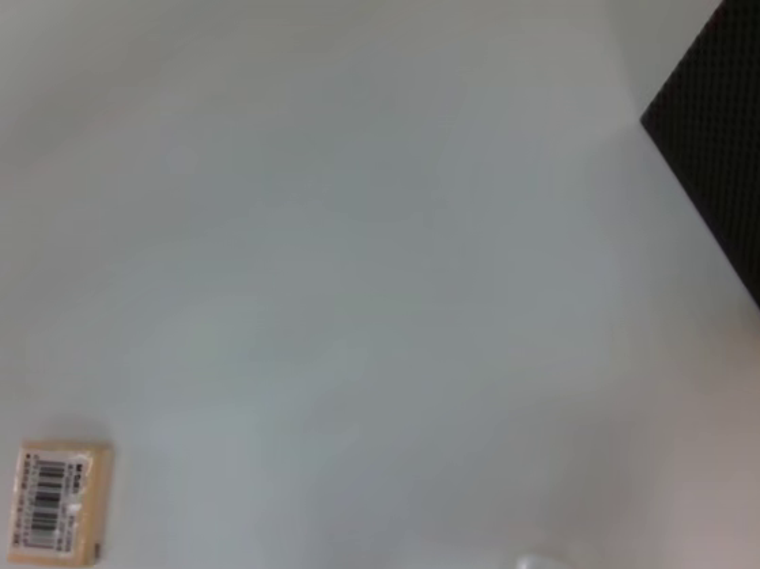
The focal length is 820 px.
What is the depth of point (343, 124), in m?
0.239
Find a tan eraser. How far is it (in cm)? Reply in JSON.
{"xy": [60, 475], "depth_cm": 21.7}
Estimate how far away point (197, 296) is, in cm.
23.3
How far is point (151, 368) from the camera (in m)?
0.231
